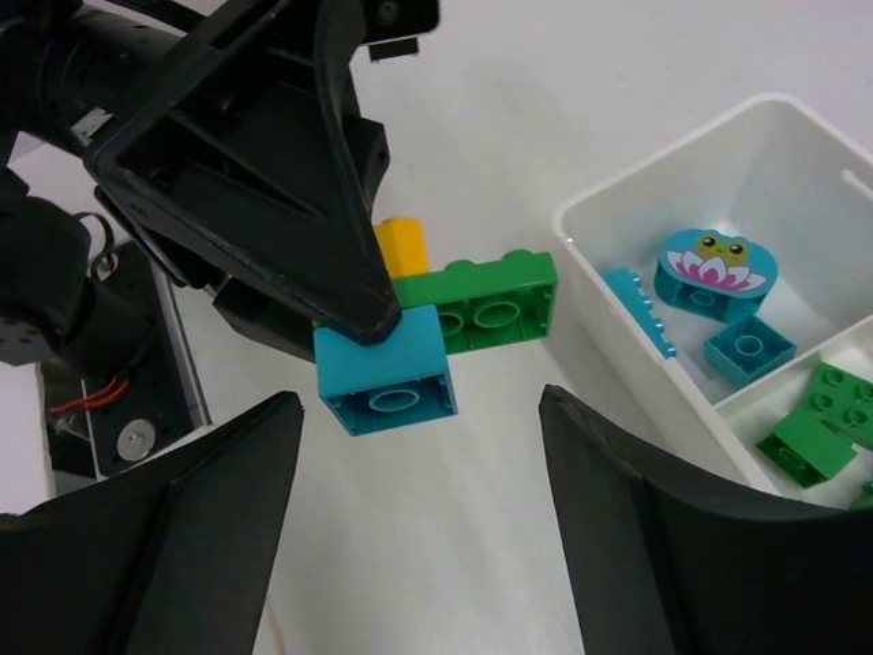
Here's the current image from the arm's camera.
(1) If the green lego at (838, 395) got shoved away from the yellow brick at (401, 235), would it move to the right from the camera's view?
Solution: Yes
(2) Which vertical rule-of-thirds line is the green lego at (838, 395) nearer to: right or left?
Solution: Right
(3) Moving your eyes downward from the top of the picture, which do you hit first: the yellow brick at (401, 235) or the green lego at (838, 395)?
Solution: The yellow brick
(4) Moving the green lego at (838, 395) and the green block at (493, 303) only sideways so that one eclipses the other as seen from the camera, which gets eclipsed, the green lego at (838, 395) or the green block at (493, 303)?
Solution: The green lego
